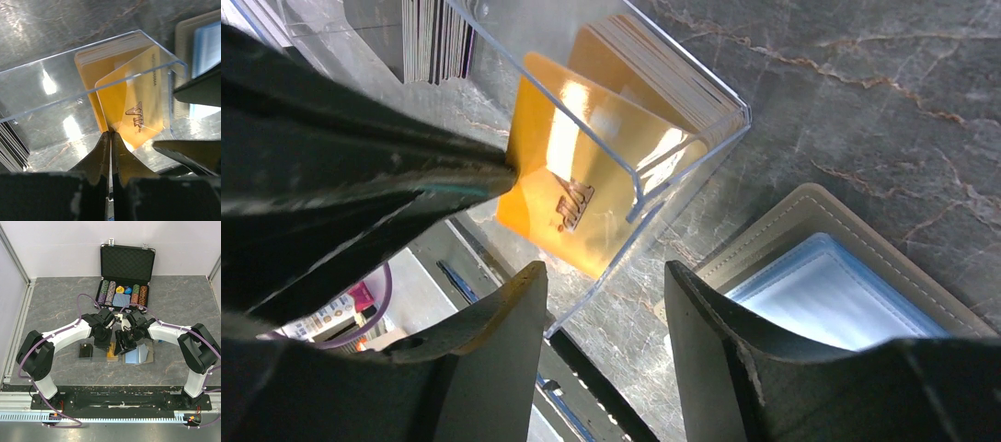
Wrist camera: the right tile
What distance is pixel x=508, y=424 from the camera at (metres)? 0.093
please estimate depth for the card holder at x=791, y=216
Answer in metres. 0.124
please estimate depth for pixel x=458, y=227
Answer in metres. 0.324
